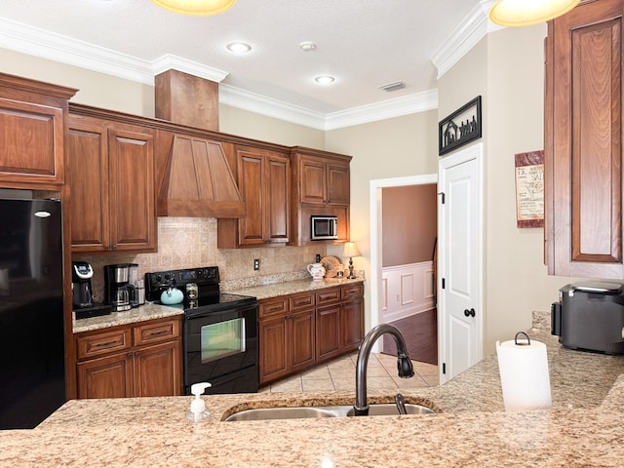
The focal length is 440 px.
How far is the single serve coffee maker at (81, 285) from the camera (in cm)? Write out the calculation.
Opposite edges: (82, 261), (82, 308)
Real size ≈ 33.9 cm
Size in pixels = 308 − 261 = 47 px
Distance from the camera = focal length × real size ÷ size in pixels = 440 × 33.9 ÷ 47 = 317.4 cm
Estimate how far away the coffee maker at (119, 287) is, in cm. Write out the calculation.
Opposite edges: (119, 264), (119, 311)
Real size ≈ 36.6 cm
Size in pixels = 311 − 264 = 47 px
Distance from the camera = focal length × real size ÷ size in pixels = 440 × 36.6 ÷ 47 = 342.6 cm
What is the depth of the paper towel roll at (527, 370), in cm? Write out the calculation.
Opposite edges: (519, 331), (529, 409)
Real size ≈ 21.8 cm
Size in pixels = √((529 − 519)² + (409 − 331)²) = 79 px
Distance from the camera = focal length × real size ÷ size in pixels = 440 × 21.8 ÷ 79 = 121.4 cm
